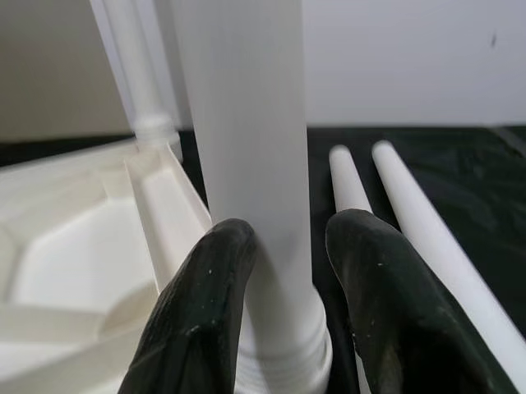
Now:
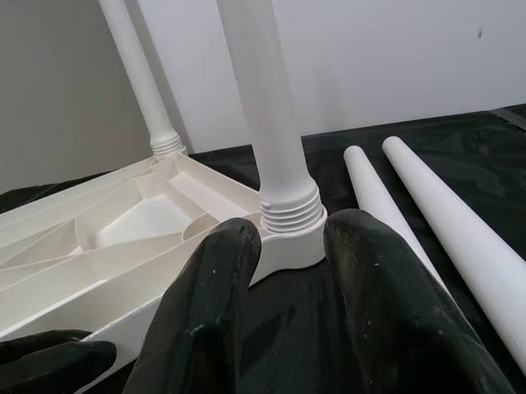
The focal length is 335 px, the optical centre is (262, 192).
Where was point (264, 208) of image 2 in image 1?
hidden
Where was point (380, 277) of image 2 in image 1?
on the gripper
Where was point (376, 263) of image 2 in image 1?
on the gripper
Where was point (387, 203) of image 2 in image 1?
hidden
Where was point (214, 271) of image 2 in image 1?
on the gripper
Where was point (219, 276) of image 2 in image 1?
on the gripper
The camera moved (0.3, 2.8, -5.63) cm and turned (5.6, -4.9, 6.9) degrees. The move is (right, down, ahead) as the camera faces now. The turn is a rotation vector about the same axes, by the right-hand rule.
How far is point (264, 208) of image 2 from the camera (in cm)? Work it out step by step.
Match in image 1: hidden, so can't triangulate
Depth by eye: about 24.3 cm
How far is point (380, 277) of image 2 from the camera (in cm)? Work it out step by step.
Match in image 1: it moves with the camera, so can't triangulate
Depth by eye: about 6.5 cm
